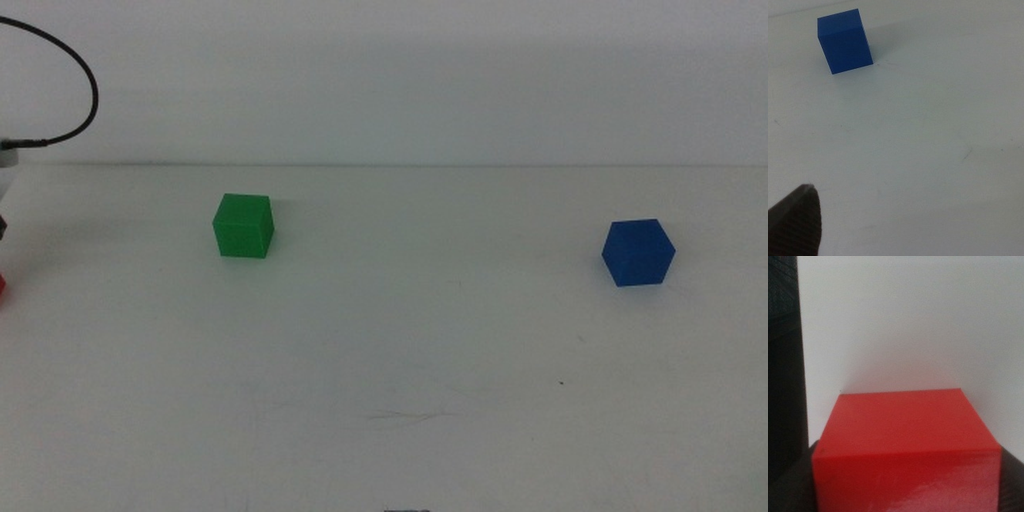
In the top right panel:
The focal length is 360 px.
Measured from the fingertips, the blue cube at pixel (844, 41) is 32.3 cm away.
